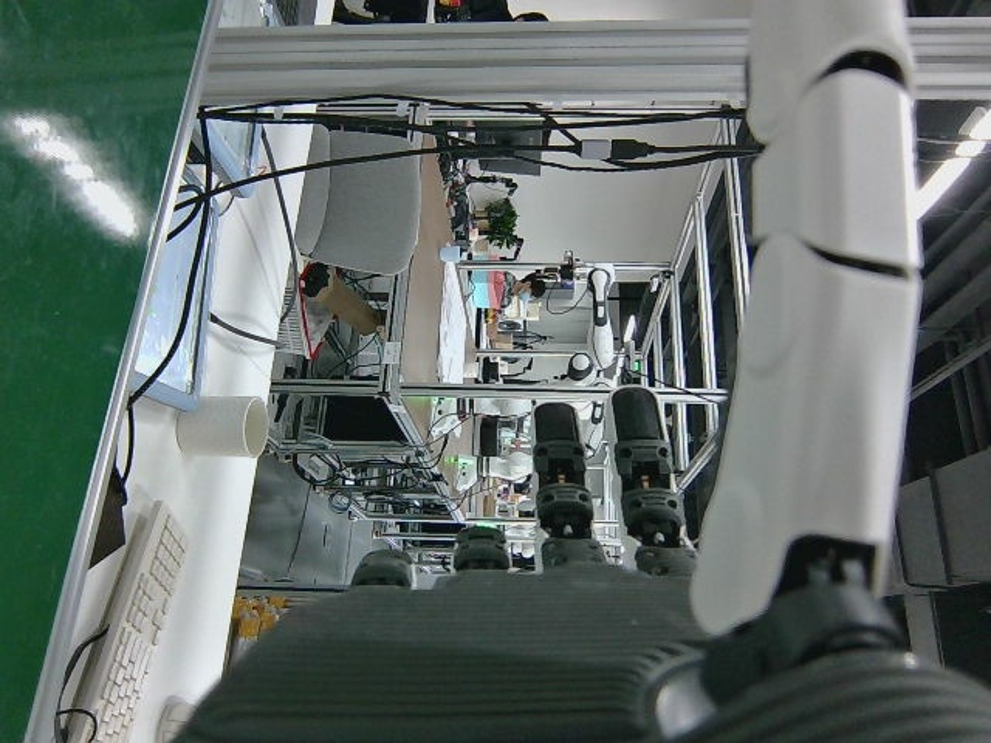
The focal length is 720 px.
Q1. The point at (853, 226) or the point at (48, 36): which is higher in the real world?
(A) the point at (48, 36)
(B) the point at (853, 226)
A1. (B) the point at (853, 226)

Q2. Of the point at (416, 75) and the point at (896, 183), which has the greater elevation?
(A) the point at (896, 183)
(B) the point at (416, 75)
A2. (A) the point at (896, 183)

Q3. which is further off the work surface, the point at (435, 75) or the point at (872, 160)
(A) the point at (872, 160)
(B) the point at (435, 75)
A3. (A) the point at (872, 160)

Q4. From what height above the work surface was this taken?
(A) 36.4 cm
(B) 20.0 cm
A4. (B) 20.0 cm

